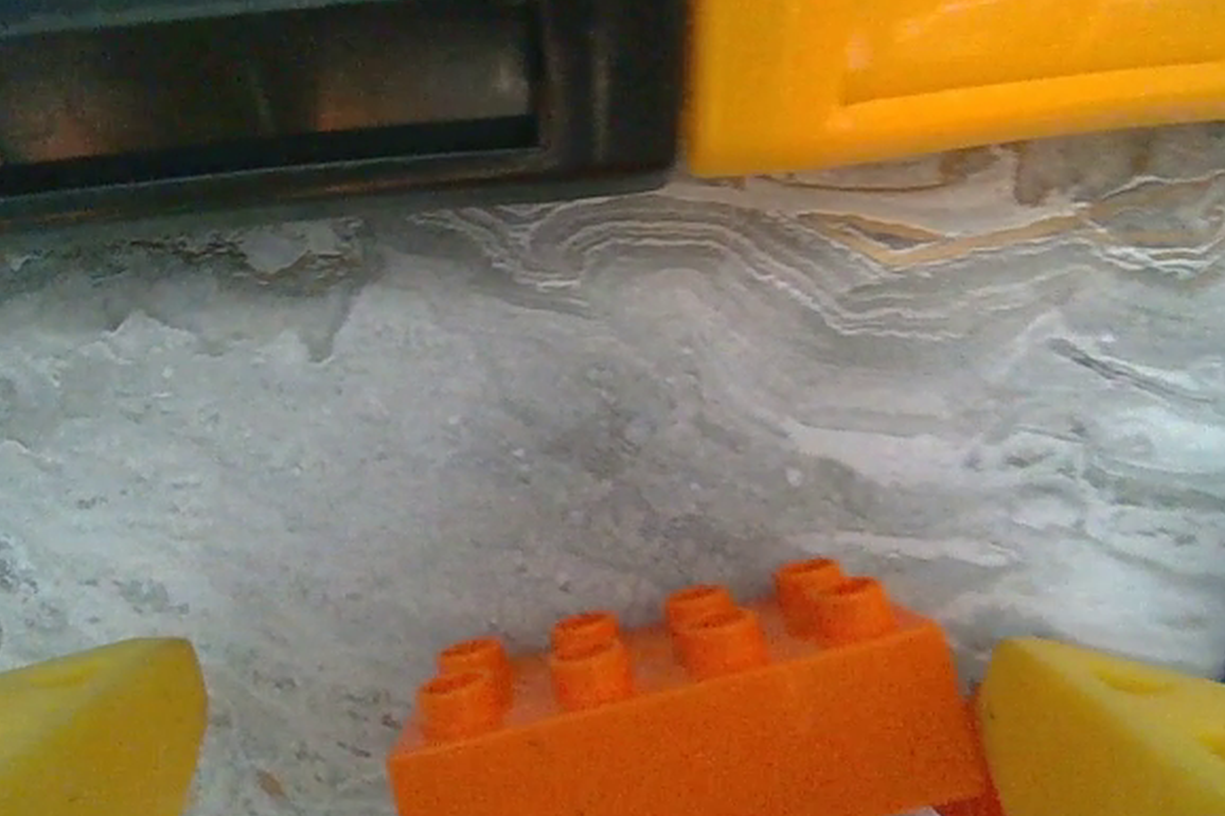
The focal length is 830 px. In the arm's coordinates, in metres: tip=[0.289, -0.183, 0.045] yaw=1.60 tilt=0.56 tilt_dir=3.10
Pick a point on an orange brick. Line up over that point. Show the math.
Orange brick: pixel (696, 734)
Where the gripper would land: (589, 687)
Offset right in the image ≈ 0.011 m
Offset up in the image ≈ -0.004 m
Image right, in the arm's axes = (cos(yaw), sin(yaw)) = (cos(1.60), sin(1.60)) = (-0.029, 1.000)
Image up, in the arm's axes = (-sin(yaw), cos(yaw)) = (-1.000, -0.029)
Move = offset right × image right + offset up × image up = 0.011 × (-0.029, 1.000) + (-0.004) × (-1.000, -0.029) = (0.004, 0.011) m
Target = tip + move = (0.289, -0.183) + (0.004, 0.011) = (0.293, -0.172) m
Length of the move = √(0.004² + 0.011²) = 0.012 m
Lined up already (within 0.02 m)? 0.012 < 0.02, so yes
